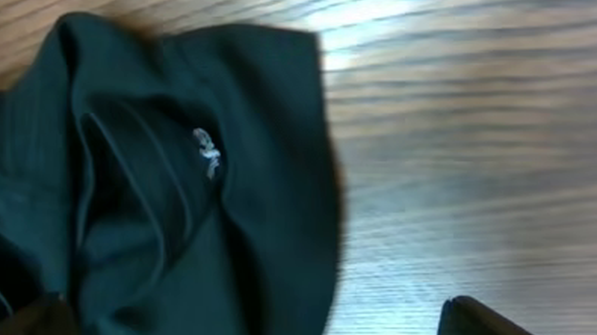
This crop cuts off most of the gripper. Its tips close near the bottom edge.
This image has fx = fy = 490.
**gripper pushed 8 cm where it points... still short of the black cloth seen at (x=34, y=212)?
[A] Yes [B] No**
A

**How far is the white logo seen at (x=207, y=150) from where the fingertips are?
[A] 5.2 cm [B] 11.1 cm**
B

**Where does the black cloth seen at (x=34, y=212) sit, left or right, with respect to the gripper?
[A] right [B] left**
B

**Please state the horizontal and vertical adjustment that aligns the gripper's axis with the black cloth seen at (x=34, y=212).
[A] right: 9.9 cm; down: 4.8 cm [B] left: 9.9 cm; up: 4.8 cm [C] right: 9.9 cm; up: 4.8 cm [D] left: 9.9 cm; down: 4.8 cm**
D

